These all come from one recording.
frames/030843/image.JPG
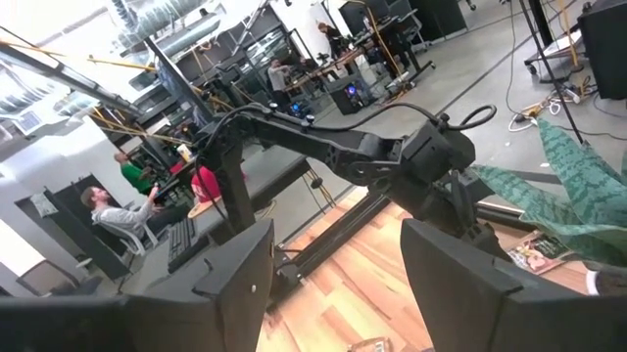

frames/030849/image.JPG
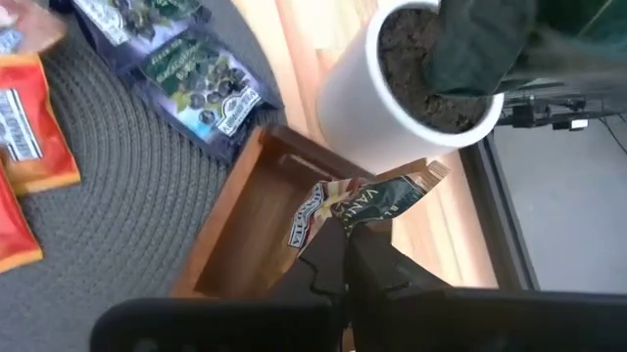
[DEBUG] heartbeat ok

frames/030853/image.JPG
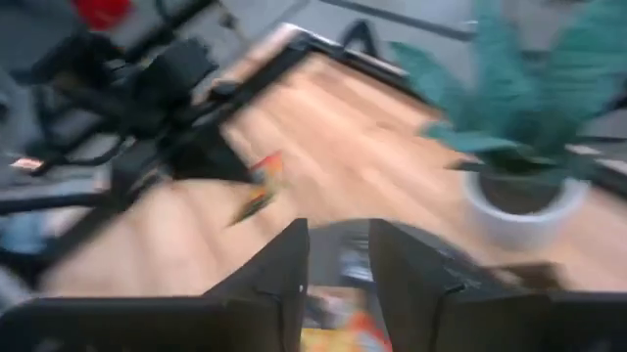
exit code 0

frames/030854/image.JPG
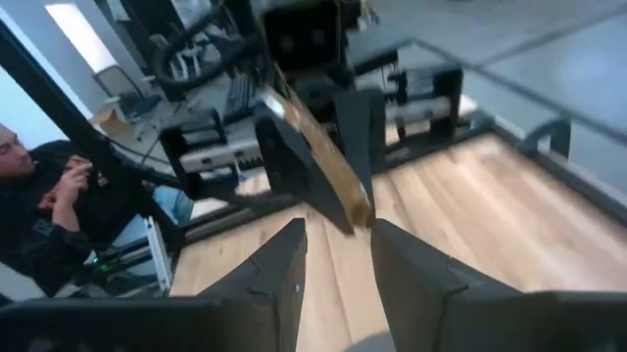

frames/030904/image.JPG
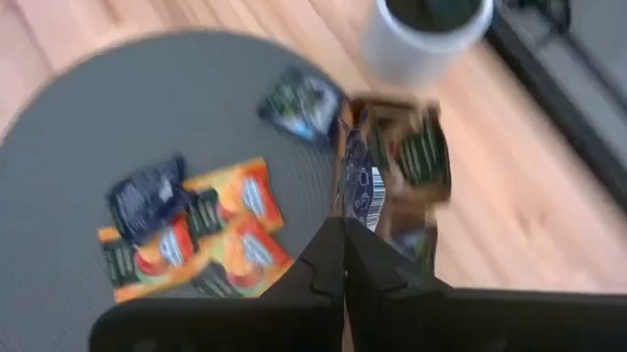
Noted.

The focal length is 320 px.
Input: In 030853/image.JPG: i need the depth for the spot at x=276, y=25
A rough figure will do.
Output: I'd say 268 centimetres.
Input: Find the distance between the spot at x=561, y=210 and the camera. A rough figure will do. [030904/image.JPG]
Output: Maybe 29 centimetres.
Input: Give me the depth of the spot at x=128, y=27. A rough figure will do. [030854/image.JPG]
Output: 460 centimetres.
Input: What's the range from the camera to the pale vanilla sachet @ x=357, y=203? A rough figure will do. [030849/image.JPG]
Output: The camera is 10 centimetres from the pale vanilla sachet @ x=357, y=203.
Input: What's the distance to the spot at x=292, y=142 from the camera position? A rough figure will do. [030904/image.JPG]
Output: Roughly 30 centimetres from the viewpoint.
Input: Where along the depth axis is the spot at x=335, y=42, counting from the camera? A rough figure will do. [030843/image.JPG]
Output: Its depth is about 502 centimetres.
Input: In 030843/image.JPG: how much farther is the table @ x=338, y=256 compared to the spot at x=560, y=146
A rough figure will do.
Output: The table @ x=338, y=256 is 45 centimetres farther back.
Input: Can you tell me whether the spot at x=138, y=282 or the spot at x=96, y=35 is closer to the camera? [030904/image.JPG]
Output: That would be the spot at x=138, y=282.
